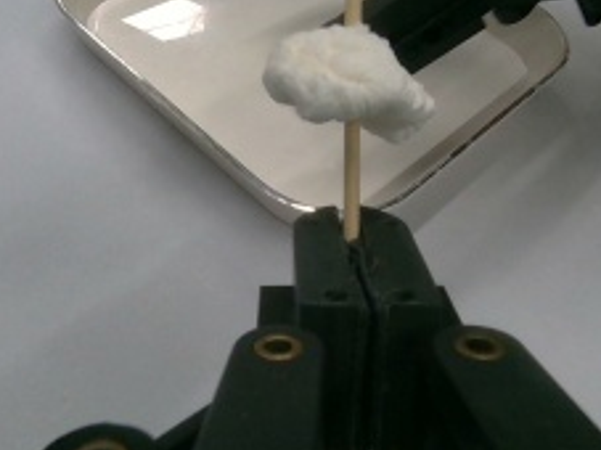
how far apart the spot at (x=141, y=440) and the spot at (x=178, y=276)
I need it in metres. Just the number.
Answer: 0.099
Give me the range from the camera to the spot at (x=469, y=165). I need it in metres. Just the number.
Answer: 0.198
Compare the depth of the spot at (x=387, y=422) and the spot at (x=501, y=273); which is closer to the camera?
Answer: spot at (x=387, y=422)
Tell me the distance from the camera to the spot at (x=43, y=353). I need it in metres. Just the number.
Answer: 0.139
